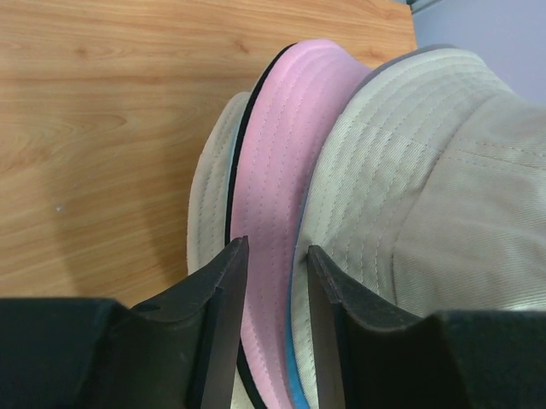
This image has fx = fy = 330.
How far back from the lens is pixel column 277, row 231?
approximately 14.4cm
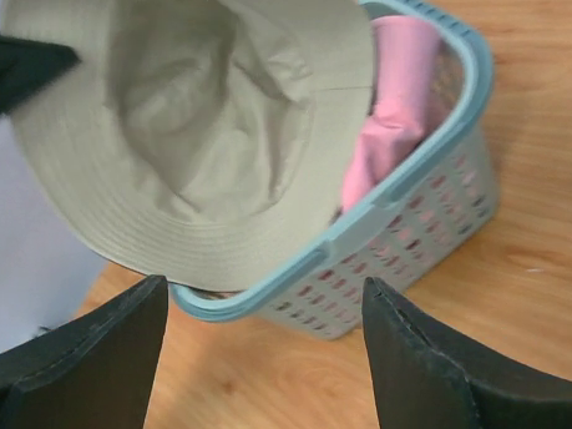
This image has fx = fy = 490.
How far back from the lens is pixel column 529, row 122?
approximately 47.6cm
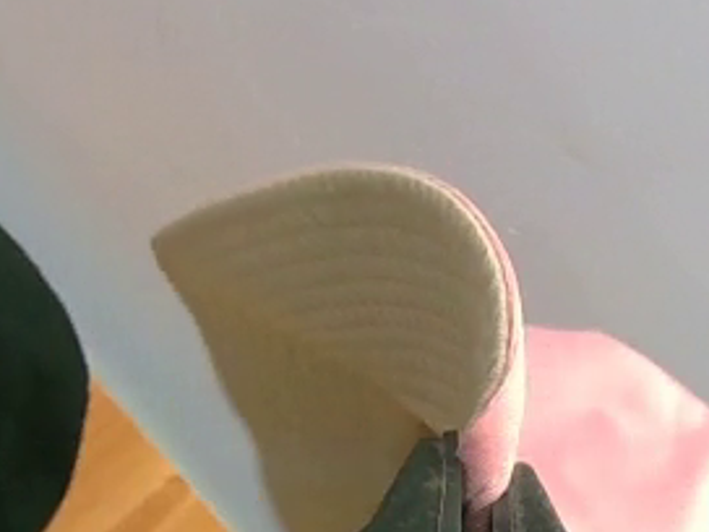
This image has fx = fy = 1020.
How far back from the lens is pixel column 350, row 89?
approximately 77.9cm
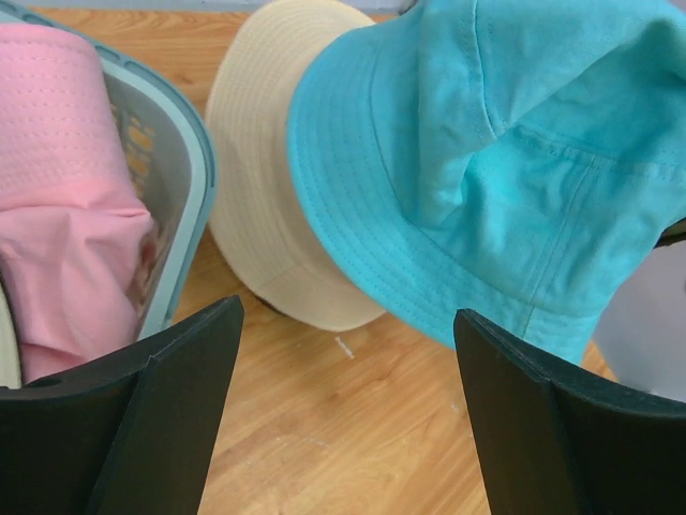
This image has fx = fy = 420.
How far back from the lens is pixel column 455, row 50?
approximately 17.0cm
